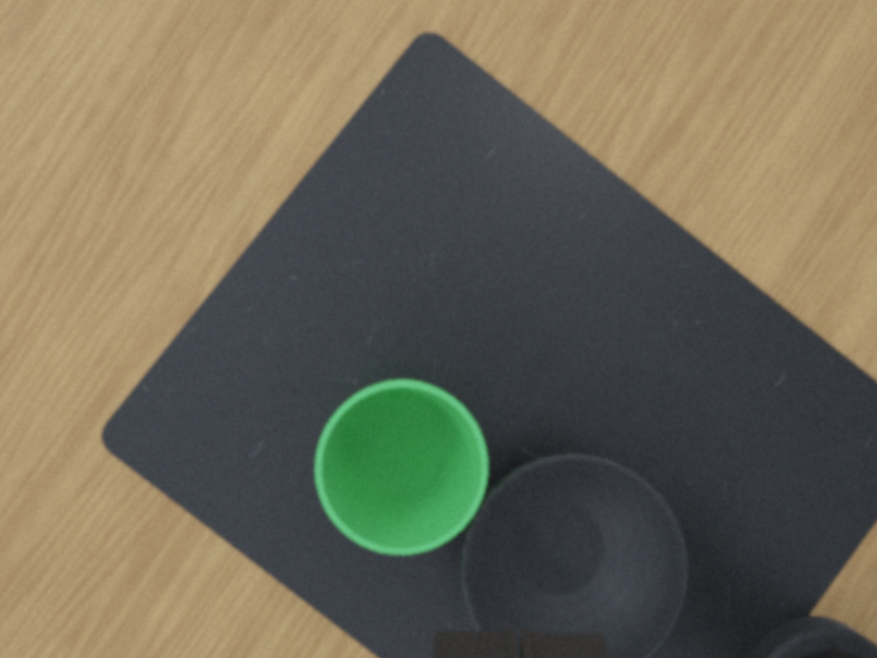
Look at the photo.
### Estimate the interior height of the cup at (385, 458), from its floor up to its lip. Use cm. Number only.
7.0

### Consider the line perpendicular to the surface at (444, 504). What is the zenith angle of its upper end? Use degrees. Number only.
80

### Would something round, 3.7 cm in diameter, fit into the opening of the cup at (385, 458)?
Yep.

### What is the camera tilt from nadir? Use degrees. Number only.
3

